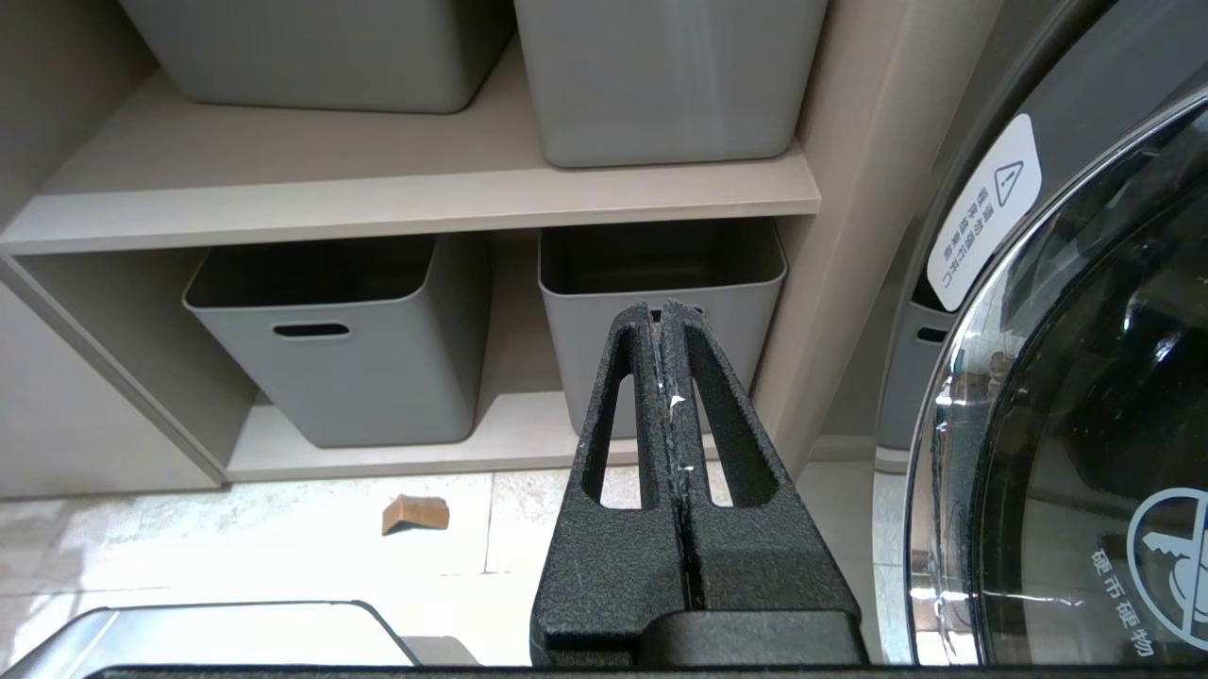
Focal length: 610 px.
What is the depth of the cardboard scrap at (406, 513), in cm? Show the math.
True span ≈ 8.6 cm
Edge pixels: (382, 516), (448, 510)
Apparent span = √((448 - 382)² + (516 - 510)²) = 66 px
Distance from the camera = focal length · true span / apparent span = 610 · 8.6 / 66 = 79.5 cm
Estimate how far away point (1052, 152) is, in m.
0.243
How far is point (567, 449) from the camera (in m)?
0.842
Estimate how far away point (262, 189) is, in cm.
56.0
